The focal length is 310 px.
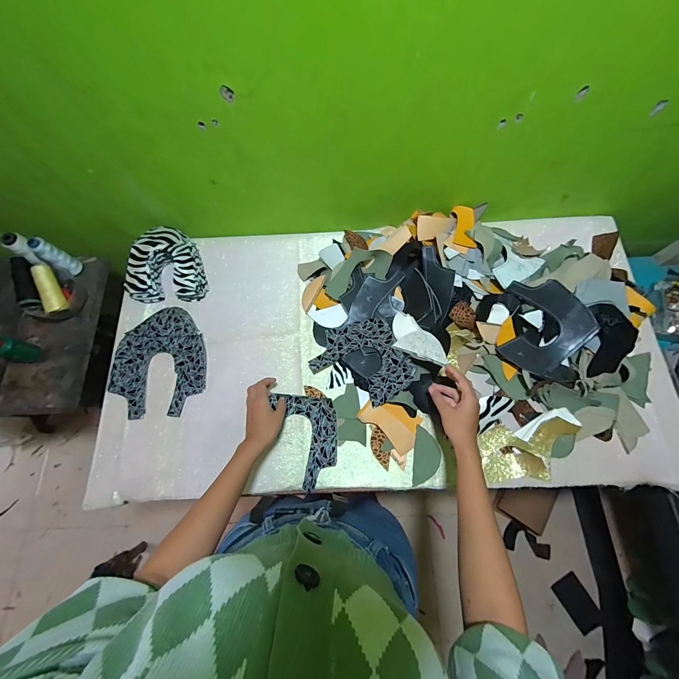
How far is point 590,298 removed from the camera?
24.28 inches

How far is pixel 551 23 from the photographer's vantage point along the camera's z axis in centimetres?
41.1

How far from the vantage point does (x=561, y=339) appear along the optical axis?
62.4cm

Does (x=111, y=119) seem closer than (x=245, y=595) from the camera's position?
No

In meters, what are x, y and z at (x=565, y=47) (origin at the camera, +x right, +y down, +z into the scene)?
(0.315, -0.407, 0.434)

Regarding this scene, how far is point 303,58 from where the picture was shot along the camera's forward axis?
1.462 ft

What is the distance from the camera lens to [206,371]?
68.7cm

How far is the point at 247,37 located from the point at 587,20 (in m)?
0.449

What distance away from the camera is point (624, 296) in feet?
2.086

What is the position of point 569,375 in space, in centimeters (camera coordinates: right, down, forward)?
(44.8, 7.1, 60.6)

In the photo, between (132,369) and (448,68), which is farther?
(132,369)

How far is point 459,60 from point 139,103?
492 millimetres

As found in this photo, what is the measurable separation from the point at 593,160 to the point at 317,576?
0.834 metres

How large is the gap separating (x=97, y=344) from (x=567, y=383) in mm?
1400

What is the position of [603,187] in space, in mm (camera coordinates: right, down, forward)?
(578, -332, 681)

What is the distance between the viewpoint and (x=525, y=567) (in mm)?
1198

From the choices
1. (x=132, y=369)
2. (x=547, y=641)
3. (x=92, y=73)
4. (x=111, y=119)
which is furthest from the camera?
(x=547, y=641)

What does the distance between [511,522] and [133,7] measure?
1680mm

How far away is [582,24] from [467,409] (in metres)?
0.555

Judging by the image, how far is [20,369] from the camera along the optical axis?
27.07 inches

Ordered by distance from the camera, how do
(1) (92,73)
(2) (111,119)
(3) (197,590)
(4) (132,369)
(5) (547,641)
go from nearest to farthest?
(3) (197,590)
(1) (92,73)
(2) (111,119)
(4) (132,369)
(5) (547,641)

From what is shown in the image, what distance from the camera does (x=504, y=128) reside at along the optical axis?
0.542 metres

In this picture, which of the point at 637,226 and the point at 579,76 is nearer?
the point at 579,76
